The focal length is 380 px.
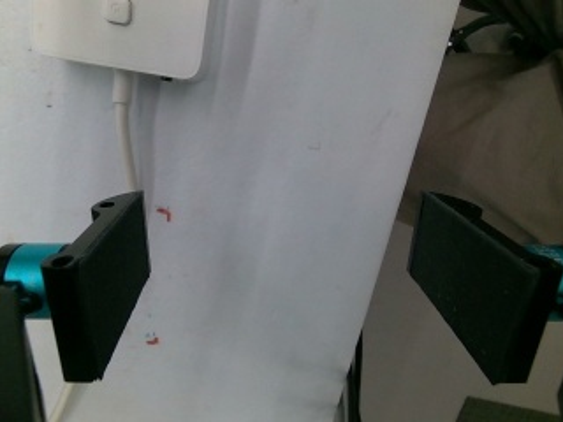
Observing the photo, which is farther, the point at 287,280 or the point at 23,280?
the point at 287,280

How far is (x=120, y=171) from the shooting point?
0.226 meters

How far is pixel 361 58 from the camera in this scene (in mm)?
222

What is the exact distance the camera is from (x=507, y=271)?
7.9 cm

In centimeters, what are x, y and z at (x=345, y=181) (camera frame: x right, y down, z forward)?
(3.9, -1.8, 24.1)

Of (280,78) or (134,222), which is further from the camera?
(280,78)

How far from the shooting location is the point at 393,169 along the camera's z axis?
24.2cm

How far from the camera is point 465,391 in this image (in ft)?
3.753

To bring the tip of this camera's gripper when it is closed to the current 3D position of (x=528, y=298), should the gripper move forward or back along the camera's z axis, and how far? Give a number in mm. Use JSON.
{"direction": "back", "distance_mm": 38}

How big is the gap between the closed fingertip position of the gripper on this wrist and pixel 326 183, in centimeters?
13.2

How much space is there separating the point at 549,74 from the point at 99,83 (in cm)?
40.6

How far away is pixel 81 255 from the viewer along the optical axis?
0.071 metres

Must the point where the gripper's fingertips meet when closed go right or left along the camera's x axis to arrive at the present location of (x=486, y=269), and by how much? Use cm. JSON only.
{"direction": "right", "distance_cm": 4.4}

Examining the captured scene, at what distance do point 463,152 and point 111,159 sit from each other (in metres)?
0.309

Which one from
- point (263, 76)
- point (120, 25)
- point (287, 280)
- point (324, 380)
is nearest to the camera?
point (120, 25)

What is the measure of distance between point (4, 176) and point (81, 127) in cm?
6.1

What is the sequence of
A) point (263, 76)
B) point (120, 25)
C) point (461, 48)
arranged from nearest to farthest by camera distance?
point (120, 25) → point (263, 76) → point (461, 48)

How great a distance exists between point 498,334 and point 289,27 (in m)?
0.188

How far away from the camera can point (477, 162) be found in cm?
36.9

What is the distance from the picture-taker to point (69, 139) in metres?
0.218

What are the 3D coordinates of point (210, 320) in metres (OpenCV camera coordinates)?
(-0.050, 0.076, 0.260)

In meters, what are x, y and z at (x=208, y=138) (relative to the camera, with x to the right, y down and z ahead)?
(-0.044, -0.044, 0.226)

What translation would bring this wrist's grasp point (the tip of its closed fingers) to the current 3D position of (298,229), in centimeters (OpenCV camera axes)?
(1.0, 0.5, 13.4)

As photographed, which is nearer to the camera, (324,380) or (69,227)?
(69,227)

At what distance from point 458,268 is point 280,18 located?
0.173 meters

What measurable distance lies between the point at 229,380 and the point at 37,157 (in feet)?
0.658

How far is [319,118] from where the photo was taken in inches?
9.02
